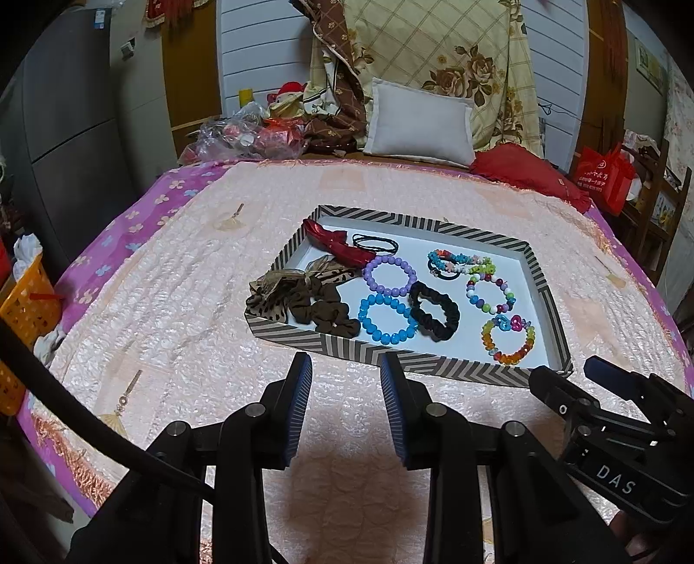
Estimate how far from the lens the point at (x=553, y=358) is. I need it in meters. 0.222 meters
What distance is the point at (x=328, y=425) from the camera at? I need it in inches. 7.9 inches
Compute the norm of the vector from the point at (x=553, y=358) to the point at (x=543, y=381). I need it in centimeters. 15.3 centimeters
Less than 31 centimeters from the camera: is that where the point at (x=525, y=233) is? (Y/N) N
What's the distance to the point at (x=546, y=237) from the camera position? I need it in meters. 0.423 meters
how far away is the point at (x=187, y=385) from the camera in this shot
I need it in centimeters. 21.8 centimeters
